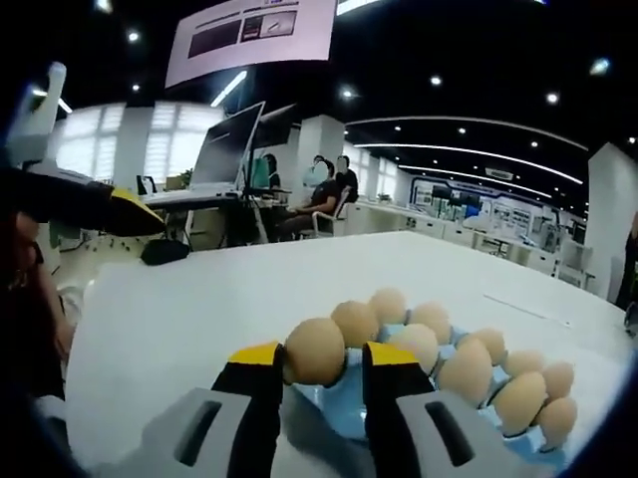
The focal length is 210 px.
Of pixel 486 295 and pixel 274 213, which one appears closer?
pixel 486 295

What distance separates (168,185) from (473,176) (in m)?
6.653

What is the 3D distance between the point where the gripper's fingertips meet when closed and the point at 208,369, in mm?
110

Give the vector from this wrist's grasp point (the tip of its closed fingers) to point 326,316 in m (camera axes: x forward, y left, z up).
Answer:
(0.107, 0.007, -0.025)

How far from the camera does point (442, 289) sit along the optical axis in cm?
33.9

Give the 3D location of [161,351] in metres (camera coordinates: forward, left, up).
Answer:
(0.128, 0.141, -0.092)

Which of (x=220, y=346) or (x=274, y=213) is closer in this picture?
(x=220, y=346)

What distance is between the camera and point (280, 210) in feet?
6.727

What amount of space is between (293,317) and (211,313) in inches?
3.68

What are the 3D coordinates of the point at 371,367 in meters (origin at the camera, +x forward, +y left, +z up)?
(0.077, -0.021, -0.052)

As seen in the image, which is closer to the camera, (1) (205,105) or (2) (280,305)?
(2) (280,305)

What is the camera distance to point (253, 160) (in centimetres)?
155.2

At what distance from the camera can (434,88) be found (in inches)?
89.31

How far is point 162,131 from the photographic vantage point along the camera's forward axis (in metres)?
2.699

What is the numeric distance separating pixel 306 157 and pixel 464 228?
3316 mm

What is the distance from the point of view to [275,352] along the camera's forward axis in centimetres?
8.8

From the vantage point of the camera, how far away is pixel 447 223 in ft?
7.408

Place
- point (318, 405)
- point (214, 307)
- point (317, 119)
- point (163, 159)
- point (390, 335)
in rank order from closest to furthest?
point (318, 405) < point (390, 335) < point (214, 307) < point (163, 159) < point (317, 119)

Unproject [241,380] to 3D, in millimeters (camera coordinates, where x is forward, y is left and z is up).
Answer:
(62, 30, -49)

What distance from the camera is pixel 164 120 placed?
264.4cm

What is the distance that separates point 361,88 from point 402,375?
13.258ft

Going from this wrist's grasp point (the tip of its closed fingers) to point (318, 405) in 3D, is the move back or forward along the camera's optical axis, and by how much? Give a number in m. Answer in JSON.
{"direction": "back", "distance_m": 0.040}

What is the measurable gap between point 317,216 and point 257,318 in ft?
6.233

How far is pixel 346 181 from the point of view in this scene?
3.495 m

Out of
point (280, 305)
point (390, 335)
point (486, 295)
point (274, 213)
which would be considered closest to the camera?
point (390, 335)

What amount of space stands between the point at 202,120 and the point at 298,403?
4.701 metres

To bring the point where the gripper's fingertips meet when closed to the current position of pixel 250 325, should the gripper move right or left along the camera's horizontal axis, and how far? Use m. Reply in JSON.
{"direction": "left", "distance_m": 0.085}
